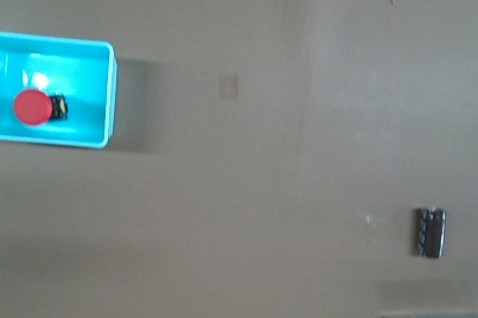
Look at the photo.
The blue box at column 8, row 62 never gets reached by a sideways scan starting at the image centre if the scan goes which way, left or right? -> Right.
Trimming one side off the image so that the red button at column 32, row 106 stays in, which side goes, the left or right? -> Right.
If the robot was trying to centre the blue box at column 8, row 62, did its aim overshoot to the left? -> No.
